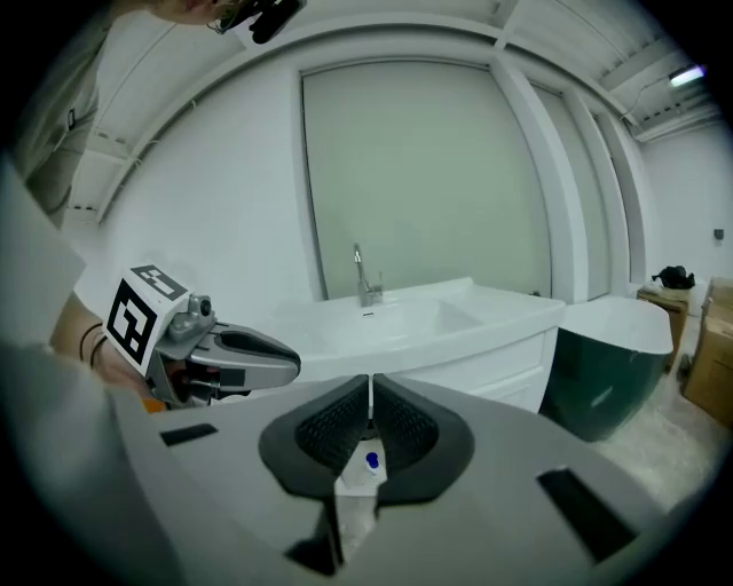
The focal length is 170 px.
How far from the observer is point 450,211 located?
87.1cm

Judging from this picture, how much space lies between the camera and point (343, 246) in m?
0.914

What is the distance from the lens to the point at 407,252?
2.994 ft

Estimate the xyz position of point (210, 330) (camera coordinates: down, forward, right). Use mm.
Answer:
(42, 153, -180)

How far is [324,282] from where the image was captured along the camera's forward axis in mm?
940

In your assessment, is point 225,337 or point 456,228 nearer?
point 225,337

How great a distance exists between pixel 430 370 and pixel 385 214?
80.8 cm

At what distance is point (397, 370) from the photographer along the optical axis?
1.019 feet

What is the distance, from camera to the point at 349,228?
0.899m

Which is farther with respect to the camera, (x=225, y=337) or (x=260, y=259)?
(x=260, y=259)

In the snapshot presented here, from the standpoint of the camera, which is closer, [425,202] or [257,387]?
[257,387]

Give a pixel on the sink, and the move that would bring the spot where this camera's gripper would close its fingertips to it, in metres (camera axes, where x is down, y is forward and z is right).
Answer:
(424, 321), offset (0.065, 0.594, 0.237)

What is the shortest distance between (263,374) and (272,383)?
0.013 meters

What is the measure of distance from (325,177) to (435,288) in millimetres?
845

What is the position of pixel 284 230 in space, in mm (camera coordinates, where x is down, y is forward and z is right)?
(-310, 782, -420)

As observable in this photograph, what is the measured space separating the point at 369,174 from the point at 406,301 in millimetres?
721

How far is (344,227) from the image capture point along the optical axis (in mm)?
898

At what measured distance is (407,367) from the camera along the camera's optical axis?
30.9 centimetres
